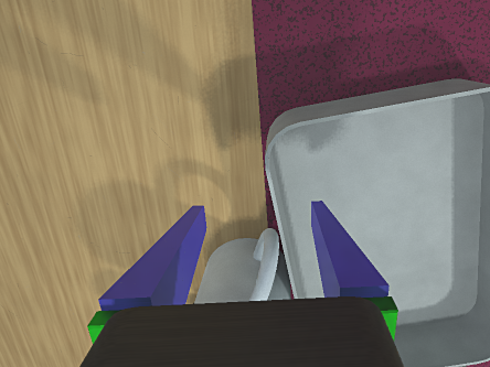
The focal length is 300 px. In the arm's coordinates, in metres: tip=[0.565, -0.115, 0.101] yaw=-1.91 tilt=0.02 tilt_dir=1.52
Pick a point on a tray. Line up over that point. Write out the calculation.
Tray: pixel (414, 206)
Going straight down, the gripper lands at: (264, 164)
Error right in the picture: about 0.118 m
Error up in the picture: about -0.038 m
Picture right, in the arm's axes = (cos(yaw), sin(yaw)) = (cos(-1.91), sin(-1.91)) = (-0.333, -0.943)
Picture up, in the arm's axes = (-sin(yaw), cos(yaw)) = (0.943, -0.333)
Move = error right * picture right + error up * picture up = 0.118 * (-0.333, -0.943) + (-0.038) * (0.943, -0.333) = (-0.075, -0.099) m
Target = tip + move = (0.565, -0.115) + (-0.075, -0.099) = (0.490, -0.214) m
Distance to move = sqrt((-0.075)^2 + (-0.099)^2) = 0.124 m
Lined up before the move (within 0.02 m)? 0.124 >= 0.02, so no
